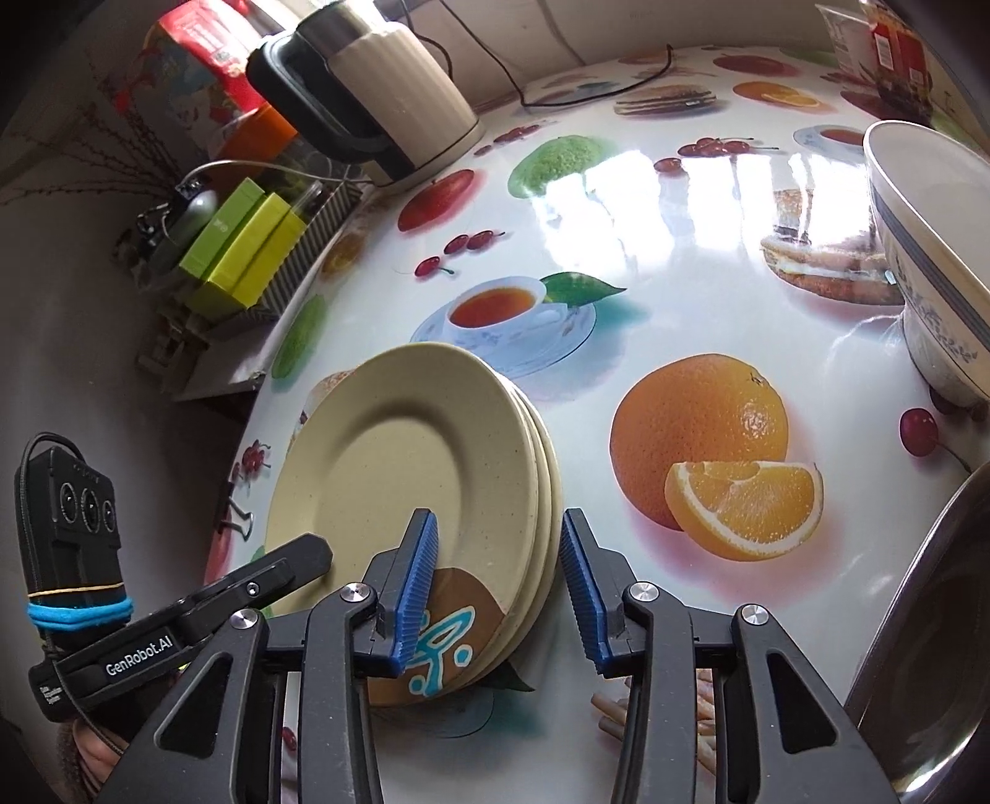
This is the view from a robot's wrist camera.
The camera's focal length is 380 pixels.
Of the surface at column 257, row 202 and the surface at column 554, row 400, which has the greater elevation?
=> The surface at column 257, row 202 is higher.
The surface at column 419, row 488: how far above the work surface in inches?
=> Its height is 0.9 inches.
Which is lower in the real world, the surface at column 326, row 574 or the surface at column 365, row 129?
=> The surface at column 326, row 574 is lower.
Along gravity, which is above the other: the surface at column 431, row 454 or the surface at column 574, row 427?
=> The surface at column 431, row 454 is higher.
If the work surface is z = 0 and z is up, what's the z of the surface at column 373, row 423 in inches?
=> Its height is 1.0 inches.
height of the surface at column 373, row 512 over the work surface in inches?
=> Its height is 0.9 inches.
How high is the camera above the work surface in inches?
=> The camera is at 5.0 inches.
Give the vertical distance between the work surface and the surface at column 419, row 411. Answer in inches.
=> Its height is 1.1 inches.
